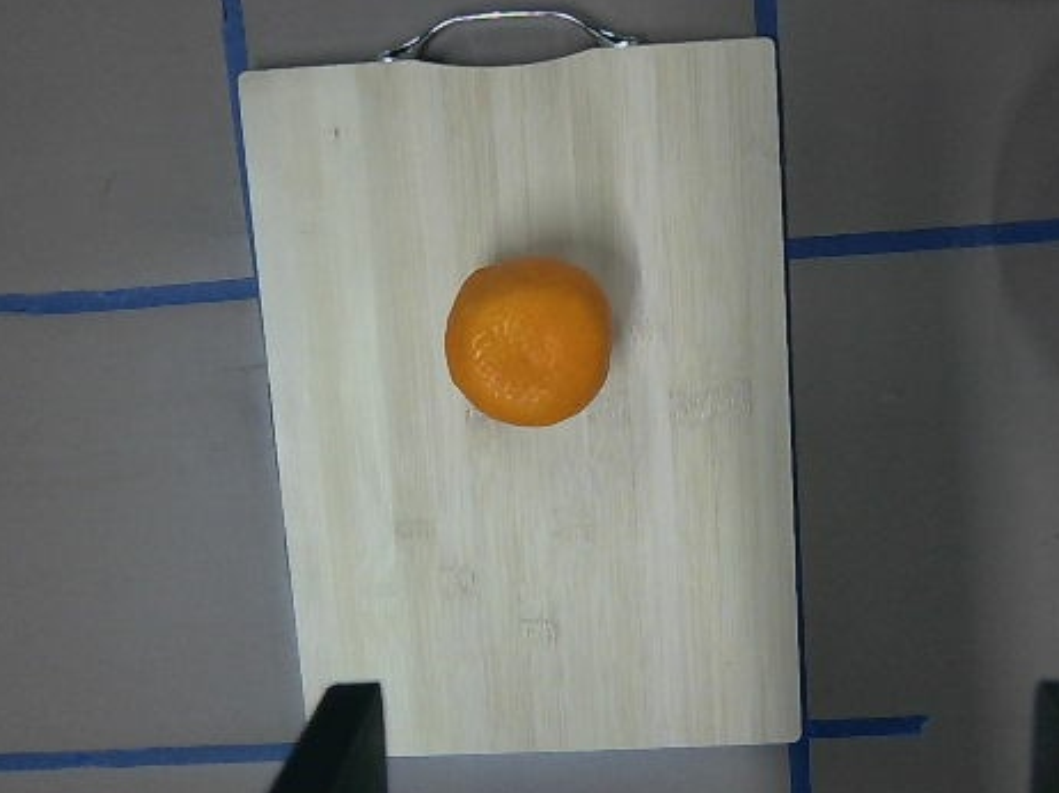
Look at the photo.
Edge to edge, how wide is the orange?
6.9 cm
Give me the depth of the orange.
42.3 cm
